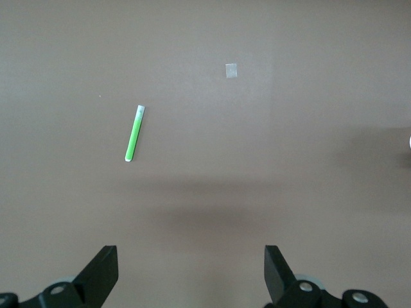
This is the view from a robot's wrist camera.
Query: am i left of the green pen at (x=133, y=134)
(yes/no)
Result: no
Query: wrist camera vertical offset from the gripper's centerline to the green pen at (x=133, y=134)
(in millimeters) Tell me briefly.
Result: Around 78 millimetres up, I think.
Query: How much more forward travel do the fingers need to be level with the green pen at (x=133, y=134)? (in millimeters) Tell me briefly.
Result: 406 millimetres from the fingertips.
